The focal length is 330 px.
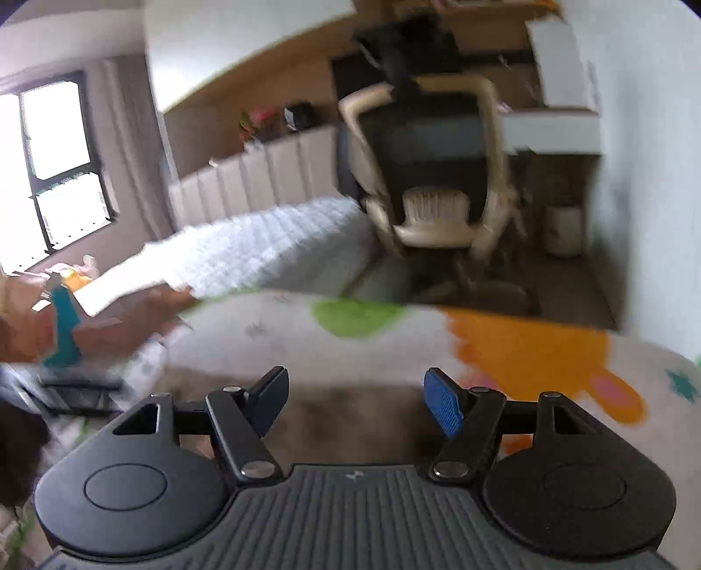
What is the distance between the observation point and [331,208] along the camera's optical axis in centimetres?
121.1

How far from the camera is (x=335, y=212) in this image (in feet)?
3.633

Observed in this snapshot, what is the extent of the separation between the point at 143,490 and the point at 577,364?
0.307 m

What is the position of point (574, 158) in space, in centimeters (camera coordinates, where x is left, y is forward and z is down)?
(-112.6, 130.0, -72.9)

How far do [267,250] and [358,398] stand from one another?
707mm

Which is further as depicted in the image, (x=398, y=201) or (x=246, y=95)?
(x=246, y=95)

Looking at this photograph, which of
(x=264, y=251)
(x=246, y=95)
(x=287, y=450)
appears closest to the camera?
(x=287, y=450)

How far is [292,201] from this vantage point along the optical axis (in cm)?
152.1

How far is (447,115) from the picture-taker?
30.32 inches

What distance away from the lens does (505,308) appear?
1.185 m

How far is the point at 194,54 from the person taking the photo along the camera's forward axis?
136.9cm

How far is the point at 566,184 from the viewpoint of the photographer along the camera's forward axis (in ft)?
4.569

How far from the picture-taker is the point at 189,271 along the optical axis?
0.923 m

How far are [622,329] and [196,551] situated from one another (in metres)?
1.319

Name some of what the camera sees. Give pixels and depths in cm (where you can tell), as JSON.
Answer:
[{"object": "bed", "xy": [263, 246]}, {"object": "chair", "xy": [434, 176], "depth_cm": 93.1}]

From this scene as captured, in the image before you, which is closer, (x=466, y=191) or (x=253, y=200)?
(x=466, y=191)

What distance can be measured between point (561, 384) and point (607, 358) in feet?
0.195

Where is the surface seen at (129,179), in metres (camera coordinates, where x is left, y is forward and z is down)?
(1.987, 2.194, -1.046)
